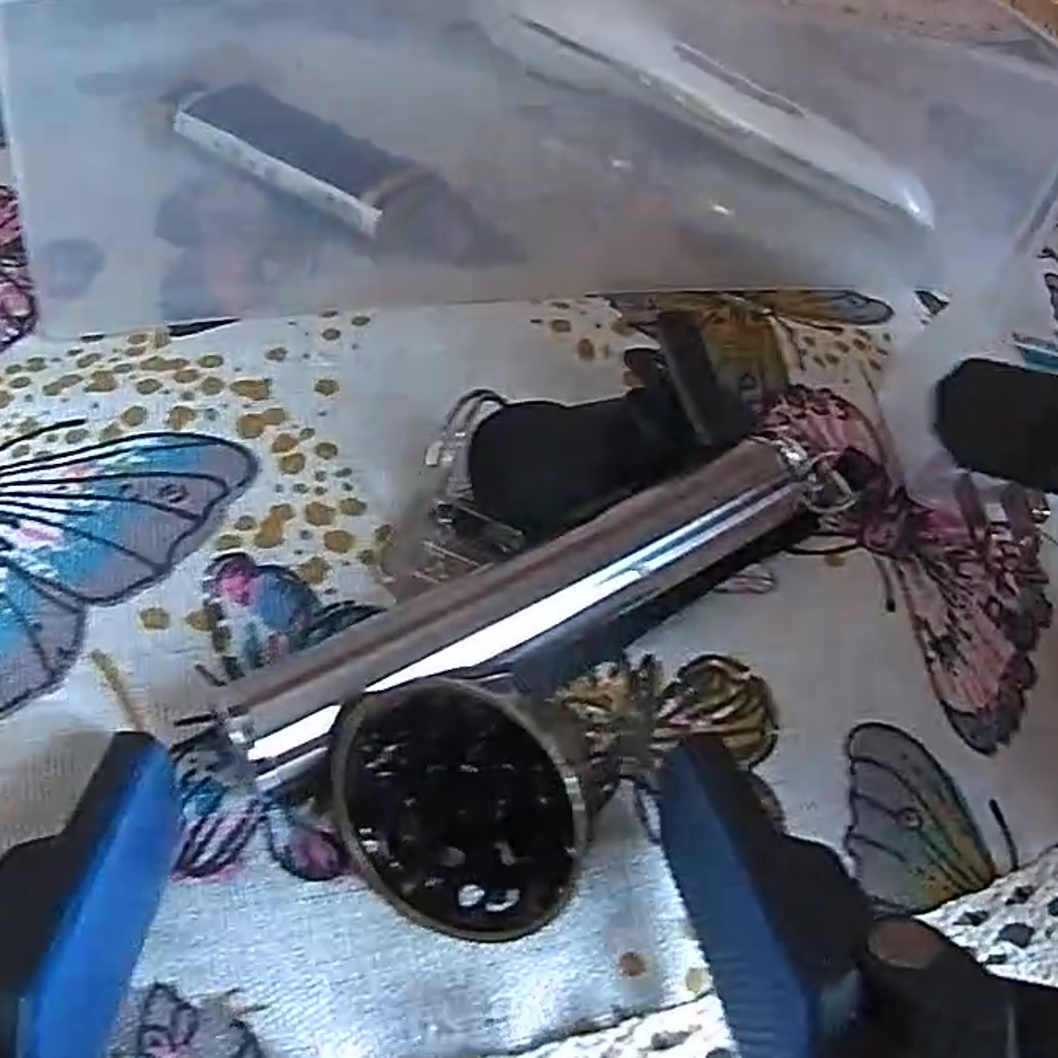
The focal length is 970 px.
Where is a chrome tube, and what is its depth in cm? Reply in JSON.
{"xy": [478, 623], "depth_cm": 12.7}
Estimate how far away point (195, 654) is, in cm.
13.5
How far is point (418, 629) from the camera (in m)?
0.126
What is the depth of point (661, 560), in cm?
13.8
